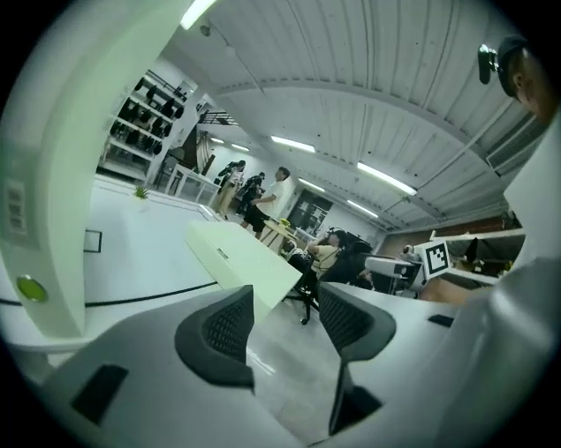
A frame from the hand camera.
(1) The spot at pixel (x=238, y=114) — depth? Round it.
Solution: roughly 123 in
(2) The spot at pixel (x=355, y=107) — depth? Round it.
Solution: roughly 56 in
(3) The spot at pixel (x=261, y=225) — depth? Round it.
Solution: roughly 92 in
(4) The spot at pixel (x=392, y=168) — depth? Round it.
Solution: roughly 83 in
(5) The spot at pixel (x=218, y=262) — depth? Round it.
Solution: roughly 11 in
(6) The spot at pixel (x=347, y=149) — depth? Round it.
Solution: roughly 99 in
